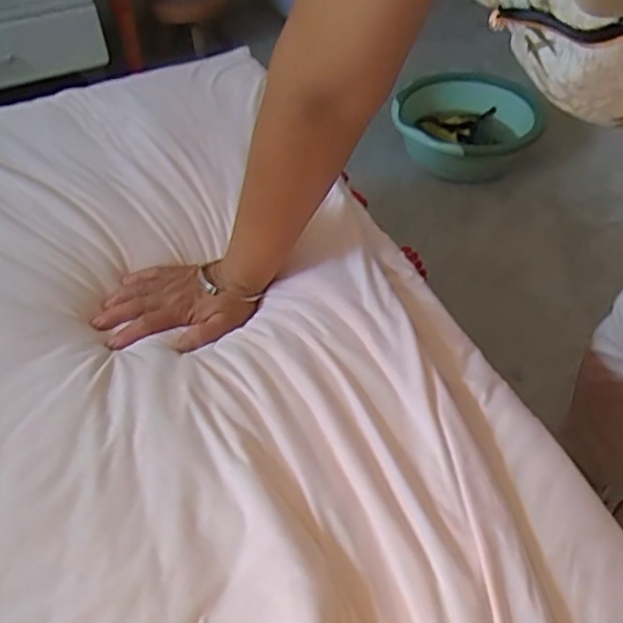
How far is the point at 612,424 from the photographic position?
31.12 inches

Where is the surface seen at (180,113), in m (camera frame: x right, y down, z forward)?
(-0.167, -0.252, 0.764)

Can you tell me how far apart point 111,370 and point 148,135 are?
1.082ft

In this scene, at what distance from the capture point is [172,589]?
0.392 metres

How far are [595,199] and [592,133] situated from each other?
0.579ft

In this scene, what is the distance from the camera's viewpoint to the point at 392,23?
37.8 cm

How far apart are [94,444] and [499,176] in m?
1.241

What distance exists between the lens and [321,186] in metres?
0.504

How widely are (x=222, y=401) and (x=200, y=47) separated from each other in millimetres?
1675

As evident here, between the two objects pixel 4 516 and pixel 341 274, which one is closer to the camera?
pixel 4 516

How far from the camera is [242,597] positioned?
387 millimetres

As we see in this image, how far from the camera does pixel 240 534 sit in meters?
0.414

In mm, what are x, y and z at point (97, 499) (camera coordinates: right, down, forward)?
(-158, 139, 435)

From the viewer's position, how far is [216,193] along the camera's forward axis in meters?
0.675

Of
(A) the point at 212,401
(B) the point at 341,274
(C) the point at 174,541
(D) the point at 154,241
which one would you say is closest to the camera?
(C) the point at 174,541

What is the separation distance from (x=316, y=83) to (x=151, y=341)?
0.955ft

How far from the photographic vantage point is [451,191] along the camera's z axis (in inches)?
54.89

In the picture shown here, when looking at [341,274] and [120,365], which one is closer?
[120,365]

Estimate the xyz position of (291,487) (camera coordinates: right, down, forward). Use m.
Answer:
(-0.015, 0.131, 0.441)

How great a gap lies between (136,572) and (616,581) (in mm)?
328

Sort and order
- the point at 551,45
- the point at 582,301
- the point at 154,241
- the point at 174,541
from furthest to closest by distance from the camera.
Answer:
the point at 582,301, the point at 154,241, the point at 174,541, the point at 551,45

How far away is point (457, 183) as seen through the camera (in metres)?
1.419
